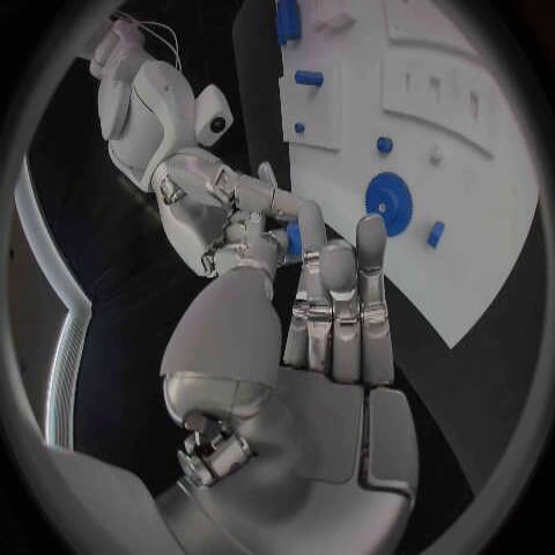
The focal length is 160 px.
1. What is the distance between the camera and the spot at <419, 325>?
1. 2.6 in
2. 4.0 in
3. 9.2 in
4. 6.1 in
4
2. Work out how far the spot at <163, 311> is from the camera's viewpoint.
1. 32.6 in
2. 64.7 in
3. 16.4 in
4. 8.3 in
1
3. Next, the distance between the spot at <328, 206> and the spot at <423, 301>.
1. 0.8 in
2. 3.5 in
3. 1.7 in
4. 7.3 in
4
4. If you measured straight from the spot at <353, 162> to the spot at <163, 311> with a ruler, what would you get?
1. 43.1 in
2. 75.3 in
1
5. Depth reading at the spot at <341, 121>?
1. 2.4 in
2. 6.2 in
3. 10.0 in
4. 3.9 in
2
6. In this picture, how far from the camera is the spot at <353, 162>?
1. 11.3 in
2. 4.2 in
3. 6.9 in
3
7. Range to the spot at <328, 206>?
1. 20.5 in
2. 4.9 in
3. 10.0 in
3
